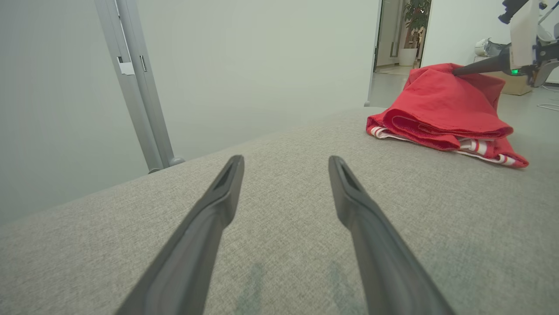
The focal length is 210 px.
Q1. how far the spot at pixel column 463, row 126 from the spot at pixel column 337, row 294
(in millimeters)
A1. About 281 mm

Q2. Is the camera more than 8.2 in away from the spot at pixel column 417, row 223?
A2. No

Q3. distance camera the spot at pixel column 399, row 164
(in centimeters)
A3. About 24.4 cm

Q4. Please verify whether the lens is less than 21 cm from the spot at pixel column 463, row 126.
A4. No

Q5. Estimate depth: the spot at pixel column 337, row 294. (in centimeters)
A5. About 11.6 cm

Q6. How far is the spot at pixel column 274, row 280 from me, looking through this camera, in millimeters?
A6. About 124 mm

